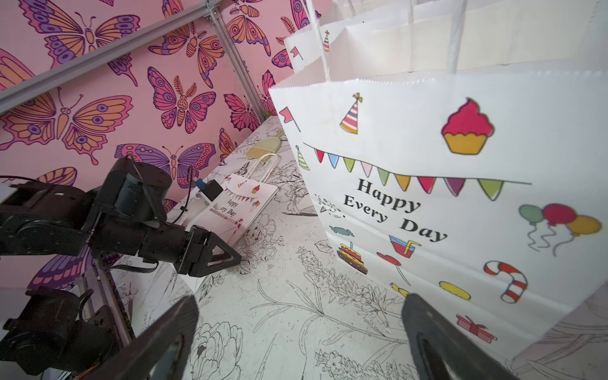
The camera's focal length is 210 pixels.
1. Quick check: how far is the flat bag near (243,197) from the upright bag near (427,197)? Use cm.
Approximately 47.6 cm.
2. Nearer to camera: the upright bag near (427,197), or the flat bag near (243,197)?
Should be the upright bag.
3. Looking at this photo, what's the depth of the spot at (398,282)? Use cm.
Roughly 26.3 cm.
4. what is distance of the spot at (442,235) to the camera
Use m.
Approximately 0.159 m.
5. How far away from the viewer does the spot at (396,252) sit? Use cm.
It's roughly 21.9 cm from the lens.
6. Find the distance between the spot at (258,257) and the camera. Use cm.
Roughly 41.6 cm.
